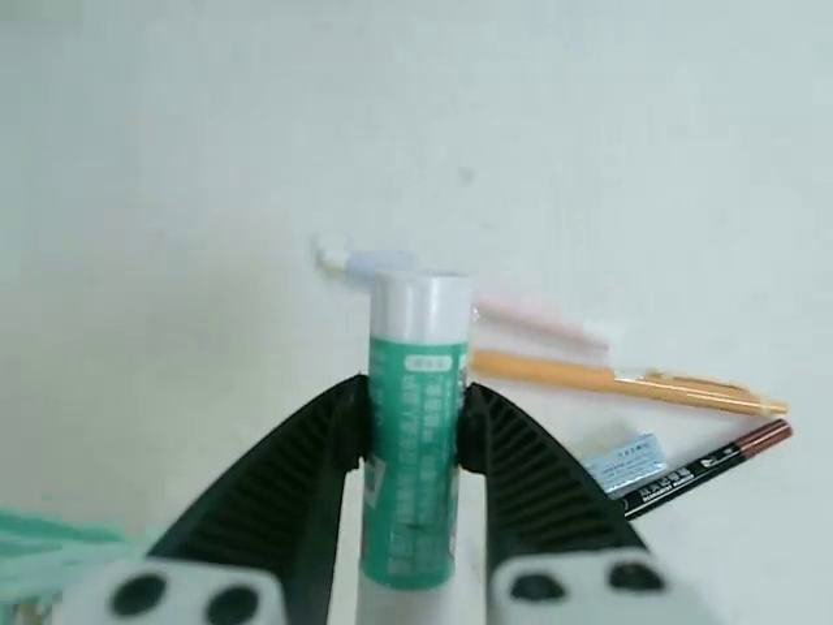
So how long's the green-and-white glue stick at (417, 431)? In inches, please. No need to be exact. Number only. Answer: 3
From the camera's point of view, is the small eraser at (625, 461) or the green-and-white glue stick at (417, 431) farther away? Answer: small eraser
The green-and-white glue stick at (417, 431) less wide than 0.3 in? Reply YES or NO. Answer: NO
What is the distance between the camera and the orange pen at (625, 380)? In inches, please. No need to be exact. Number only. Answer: 11
